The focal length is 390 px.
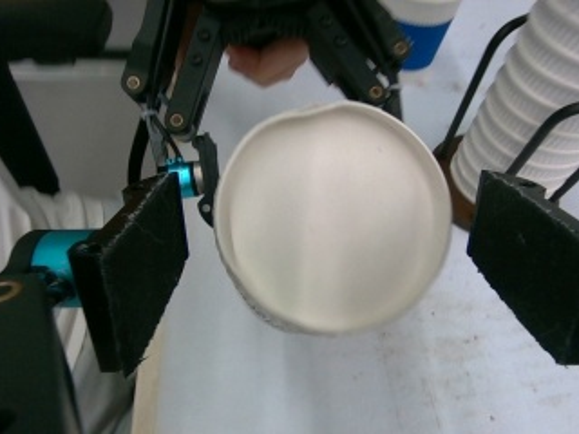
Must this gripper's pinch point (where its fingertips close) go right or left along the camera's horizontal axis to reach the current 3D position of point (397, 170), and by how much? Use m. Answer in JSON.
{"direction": "right", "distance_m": 0.024}

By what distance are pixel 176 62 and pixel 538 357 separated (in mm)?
275

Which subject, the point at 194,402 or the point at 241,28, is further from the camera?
the point at 194,402

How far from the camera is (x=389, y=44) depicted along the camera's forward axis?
0.523 ft

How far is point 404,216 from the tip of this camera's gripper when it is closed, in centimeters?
3.0

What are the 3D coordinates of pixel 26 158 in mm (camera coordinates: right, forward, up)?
(-314, 473, 70)

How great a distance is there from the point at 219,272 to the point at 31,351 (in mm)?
229

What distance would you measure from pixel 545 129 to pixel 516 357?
0.145 m

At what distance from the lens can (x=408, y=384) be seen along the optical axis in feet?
0.789

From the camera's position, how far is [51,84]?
1281 mm

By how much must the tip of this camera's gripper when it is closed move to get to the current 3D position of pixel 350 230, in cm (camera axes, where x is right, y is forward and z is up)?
(0.8, 1.2, 0.2)

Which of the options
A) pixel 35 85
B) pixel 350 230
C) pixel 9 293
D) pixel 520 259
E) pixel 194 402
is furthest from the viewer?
pixel 35 85

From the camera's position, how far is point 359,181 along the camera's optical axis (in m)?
0.125

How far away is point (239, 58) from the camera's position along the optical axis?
0.185 m

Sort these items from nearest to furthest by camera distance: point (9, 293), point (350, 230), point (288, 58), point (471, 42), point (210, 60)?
point (9, 293), point (350, 230), point (210, 60), point (288, 58), point (471, 42)

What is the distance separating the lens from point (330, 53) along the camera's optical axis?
162 millimetres

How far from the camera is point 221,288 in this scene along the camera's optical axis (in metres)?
0.274

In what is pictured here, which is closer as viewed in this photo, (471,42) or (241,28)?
(241,28)

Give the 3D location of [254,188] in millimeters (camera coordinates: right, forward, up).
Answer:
(-11, 124, 9)

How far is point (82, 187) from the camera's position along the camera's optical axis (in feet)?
3.433

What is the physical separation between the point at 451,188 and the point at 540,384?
0.148 meters

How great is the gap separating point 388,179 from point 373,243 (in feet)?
0.069

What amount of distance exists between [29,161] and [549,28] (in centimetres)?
53.0

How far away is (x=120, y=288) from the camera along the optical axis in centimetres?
7.3

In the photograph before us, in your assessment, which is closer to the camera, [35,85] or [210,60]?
[210,60]

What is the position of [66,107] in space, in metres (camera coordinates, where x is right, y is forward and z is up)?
(-0.690, 1.220, 0.339)

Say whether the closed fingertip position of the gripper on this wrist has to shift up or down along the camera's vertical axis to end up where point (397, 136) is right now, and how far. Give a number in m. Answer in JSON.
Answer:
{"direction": "up", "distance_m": 0.032}
